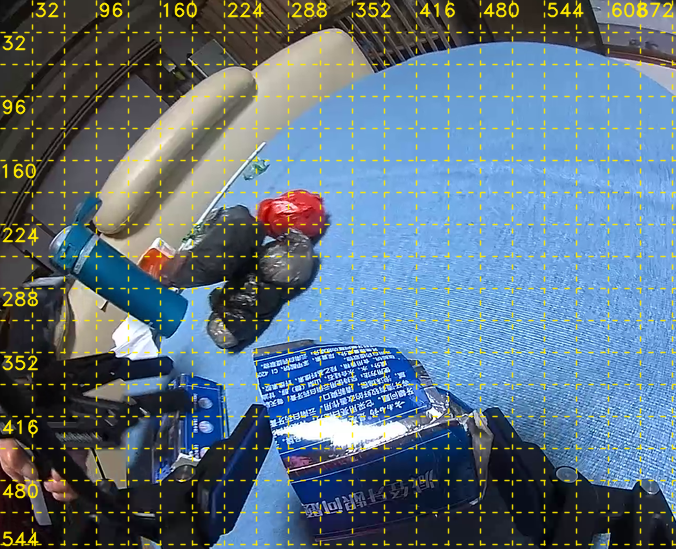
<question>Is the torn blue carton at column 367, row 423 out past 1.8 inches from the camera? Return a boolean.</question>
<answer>true</answer>
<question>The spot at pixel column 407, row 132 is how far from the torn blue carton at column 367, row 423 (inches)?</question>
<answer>11.6</answer>
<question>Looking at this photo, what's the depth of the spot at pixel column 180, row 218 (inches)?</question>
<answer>28.3</answer>
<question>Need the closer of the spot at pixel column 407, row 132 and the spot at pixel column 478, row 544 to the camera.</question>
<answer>spot at pixel column 478, row 544</answer>
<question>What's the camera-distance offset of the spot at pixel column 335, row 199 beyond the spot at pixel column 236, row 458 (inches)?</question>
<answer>8.4</answer>
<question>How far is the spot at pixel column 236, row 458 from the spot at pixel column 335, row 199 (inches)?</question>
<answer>9.7</answer>
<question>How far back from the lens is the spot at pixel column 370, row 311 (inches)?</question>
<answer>7.2</answer>
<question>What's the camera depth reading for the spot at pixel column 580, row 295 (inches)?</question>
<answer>4.4</answer>
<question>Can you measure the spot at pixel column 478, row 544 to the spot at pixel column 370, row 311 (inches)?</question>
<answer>5.3</answer>
